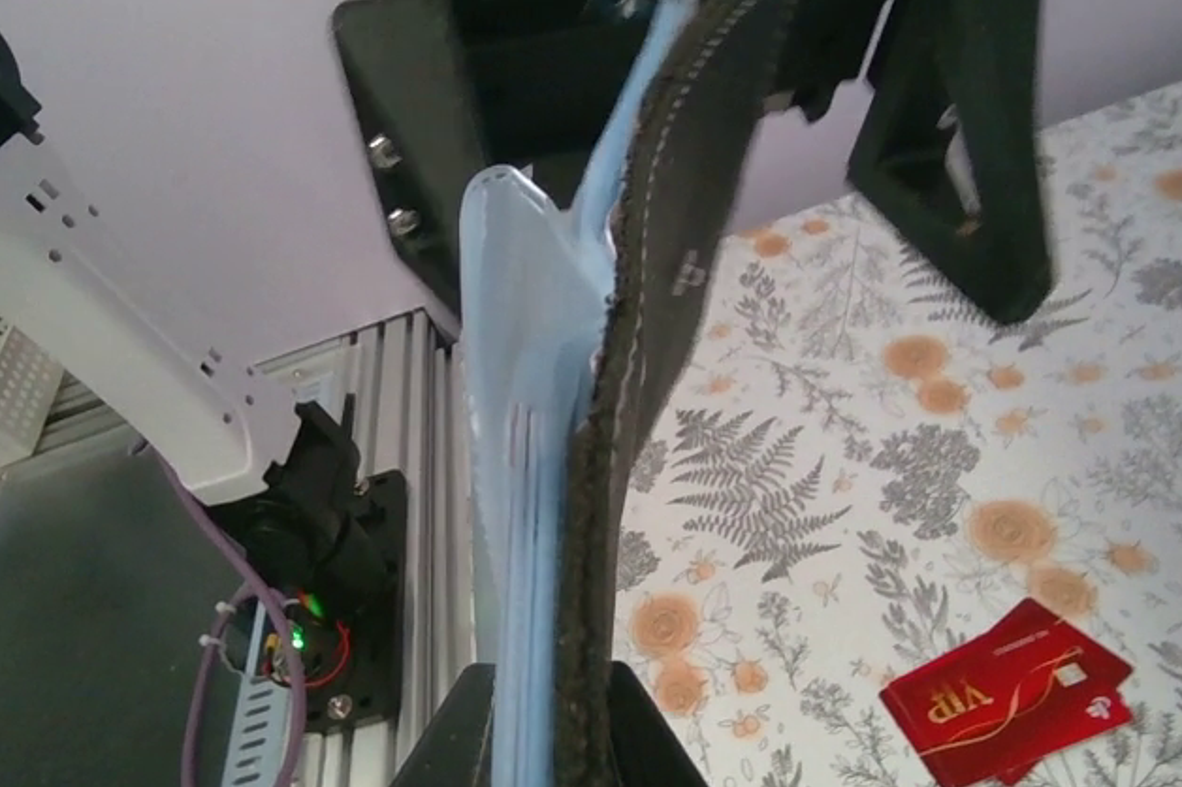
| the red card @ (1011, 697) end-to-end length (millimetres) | 102 |
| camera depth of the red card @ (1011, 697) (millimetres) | 379 |
